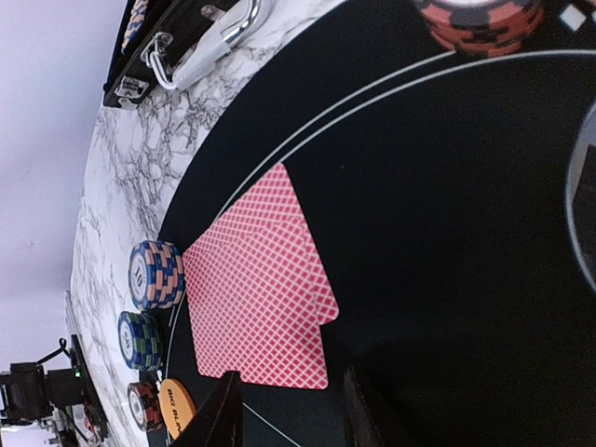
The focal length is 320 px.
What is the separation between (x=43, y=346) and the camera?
55.8 cm

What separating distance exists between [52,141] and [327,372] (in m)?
0.55

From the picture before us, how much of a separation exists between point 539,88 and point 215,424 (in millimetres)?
116

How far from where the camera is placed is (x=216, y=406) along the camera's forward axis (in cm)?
7.0

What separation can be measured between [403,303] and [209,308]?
10.0 centimetres

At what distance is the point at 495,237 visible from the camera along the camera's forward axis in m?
0.07

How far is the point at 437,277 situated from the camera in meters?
0.08

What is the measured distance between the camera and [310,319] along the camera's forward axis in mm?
109

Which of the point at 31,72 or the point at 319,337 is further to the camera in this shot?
the point at 31,72

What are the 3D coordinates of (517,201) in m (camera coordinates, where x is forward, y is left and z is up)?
(0.067, -0.057, 0.005)

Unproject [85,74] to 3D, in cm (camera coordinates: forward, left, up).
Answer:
(40.2, 32.5, 23.3)

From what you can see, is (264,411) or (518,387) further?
(264,411)

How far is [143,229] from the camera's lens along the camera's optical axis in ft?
0.74

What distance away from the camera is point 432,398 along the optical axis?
0.250 feet

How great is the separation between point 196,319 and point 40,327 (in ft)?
2.15

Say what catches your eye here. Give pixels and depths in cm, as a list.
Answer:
- orange Big Blind disc (177, 410): 16.9 cm

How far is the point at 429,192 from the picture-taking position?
0.275 feet

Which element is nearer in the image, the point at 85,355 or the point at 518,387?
the point at 518,387
